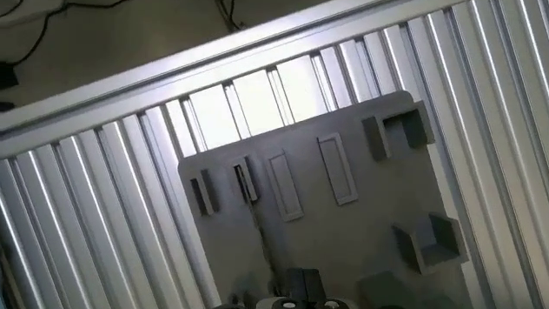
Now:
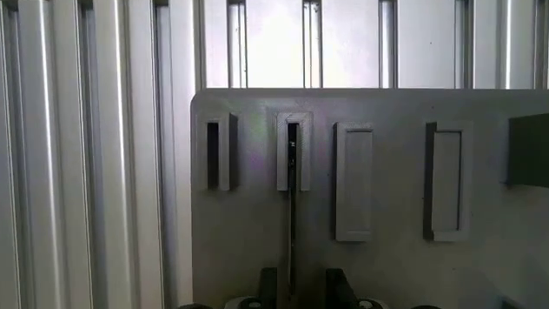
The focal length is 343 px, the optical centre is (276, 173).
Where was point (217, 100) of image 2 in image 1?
[191, 164]
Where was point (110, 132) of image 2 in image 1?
[136, 200]
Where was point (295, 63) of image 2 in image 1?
[231, 127]
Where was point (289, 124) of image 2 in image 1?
[234, 167]
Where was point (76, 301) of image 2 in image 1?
[145, 306]
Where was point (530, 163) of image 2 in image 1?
[374, 145]
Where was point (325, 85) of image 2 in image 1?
[251, 134]
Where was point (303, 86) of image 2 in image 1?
[239, 139]
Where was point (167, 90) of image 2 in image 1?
[161, 165]
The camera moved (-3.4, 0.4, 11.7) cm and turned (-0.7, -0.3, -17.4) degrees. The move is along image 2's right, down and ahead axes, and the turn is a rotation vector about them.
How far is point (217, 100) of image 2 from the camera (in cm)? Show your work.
Match in image 1: (191, 164)
Lens distortion: small
Corrected for the turn = (191, 164) rotated by (0.7, 0.3, 17.4) degrees = (200, 135)
Shift in y = 135 - 100 = 35 px
Pixels from centre = 135 - 173 = -38 px
Depth = (focal length * move down - pixels from centre * move ahead) / shift = (343 * 0.4 - (-38) * 11.7) / 35 = (137.2 - (-444.6)) / 35 = 581.8 / 35 = 16.6 cm
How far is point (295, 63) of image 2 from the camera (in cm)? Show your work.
Match in image 1: (231, 127)
Lens distortion: small
Corrected for the turn = (231, 127) rotated by (0.7, 0.3, 17.4) degrees = (249, 112)
Shift in y = 112 - 63 = 49 px
Pixels from centre = 112 - 173 = -61 px
Depth = (focal length * move down - pixels from centre * move ahead) / shift = (343 * 0.4 - (-61) * 11.7) / 49 = (137.2 - (-713.7)) / 49 = 850.9 / 49 = 17.4 cm
